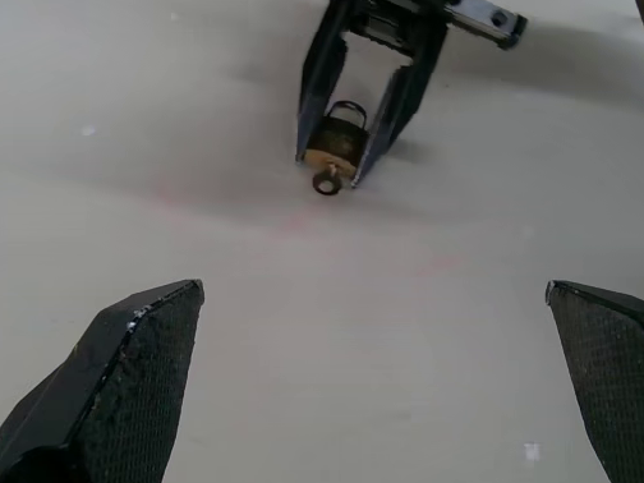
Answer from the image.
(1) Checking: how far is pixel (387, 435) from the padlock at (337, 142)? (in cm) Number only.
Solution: 11
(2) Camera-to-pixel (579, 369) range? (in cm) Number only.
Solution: 9
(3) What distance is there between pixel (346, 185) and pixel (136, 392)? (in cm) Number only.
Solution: 15
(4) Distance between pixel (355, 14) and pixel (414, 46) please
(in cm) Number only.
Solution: 3
